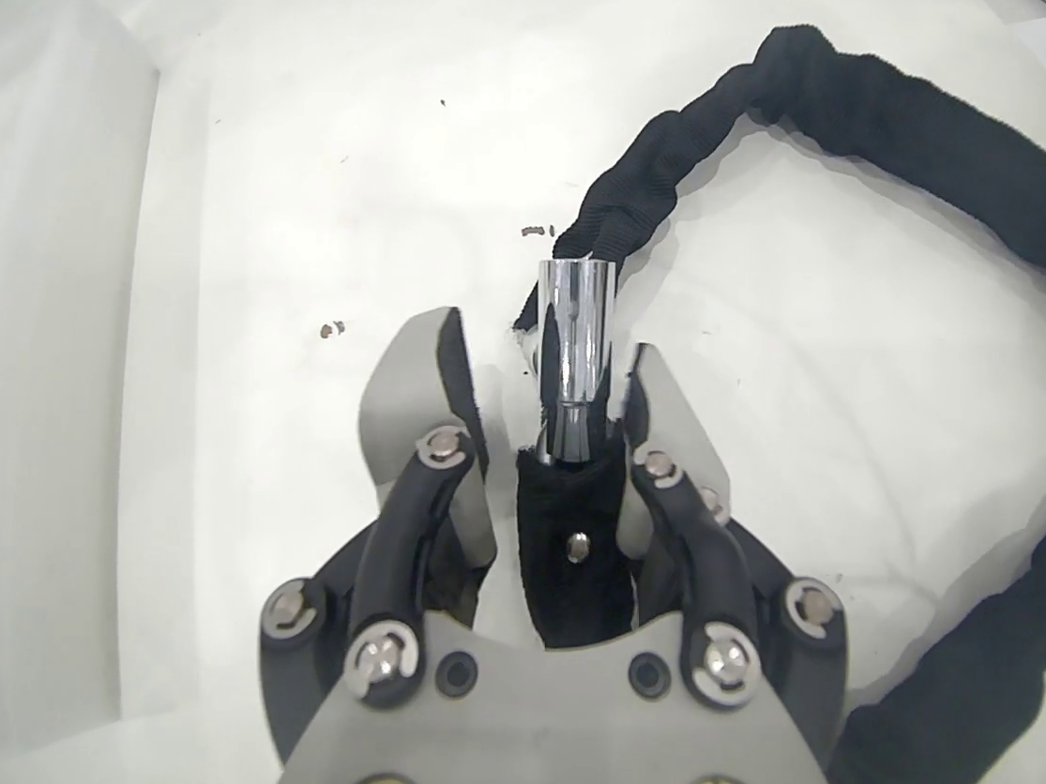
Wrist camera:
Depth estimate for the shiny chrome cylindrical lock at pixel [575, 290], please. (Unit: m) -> 0.111
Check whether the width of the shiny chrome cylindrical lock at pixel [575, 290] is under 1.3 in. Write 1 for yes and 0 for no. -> 1
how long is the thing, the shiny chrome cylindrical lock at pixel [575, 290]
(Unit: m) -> 0.050
